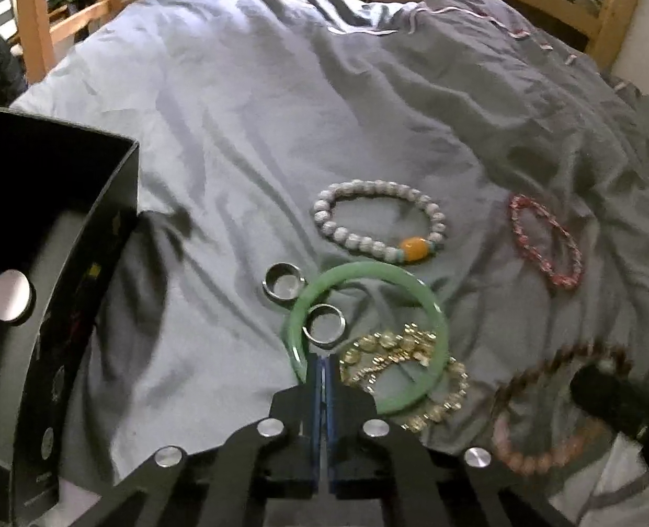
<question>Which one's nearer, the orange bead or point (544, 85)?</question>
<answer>Pretty sure it's the orange bead.</answer>
